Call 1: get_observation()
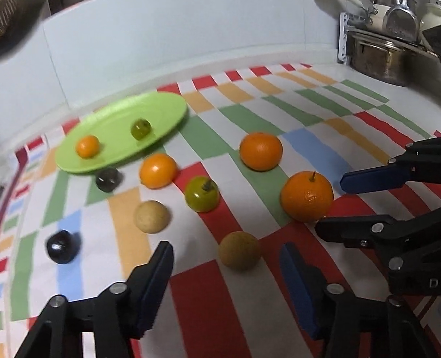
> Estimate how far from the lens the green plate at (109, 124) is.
340 mm
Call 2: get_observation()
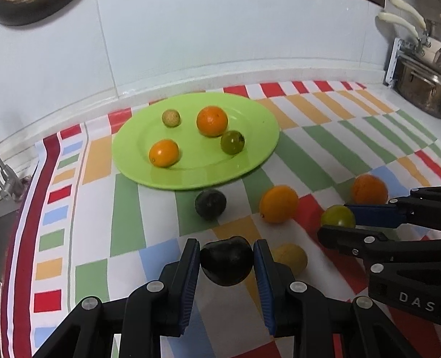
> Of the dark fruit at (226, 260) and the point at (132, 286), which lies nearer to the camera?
the dark fruit at (226, 260)
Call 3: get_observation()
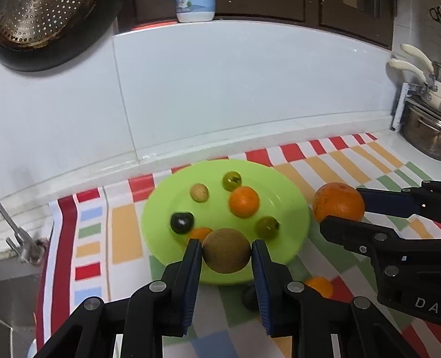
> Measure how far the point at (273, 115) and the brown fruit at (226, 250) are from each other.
340 mm
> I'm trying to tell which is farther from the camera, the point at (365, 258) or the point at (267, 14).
the point at (267, 14)
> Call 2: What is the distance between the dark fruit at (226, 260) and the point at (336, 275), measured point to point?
110 mm
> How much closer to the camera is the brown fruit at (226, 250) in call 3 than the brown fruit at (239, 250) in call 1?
21 mm
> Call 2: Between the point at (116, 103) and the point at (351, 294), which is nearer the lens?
the point at (351, 294)
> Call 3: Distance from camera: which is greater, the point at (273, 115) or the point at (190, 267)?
the point at (273, 115)
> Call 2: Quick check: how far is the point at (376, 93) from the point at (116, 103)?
580 mm
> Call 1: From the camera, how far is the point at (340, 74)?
435 mm
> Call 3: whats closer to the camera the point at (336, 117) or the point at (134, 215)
the point at (134, 215)
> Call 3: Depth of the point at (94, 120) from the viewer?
284 mm
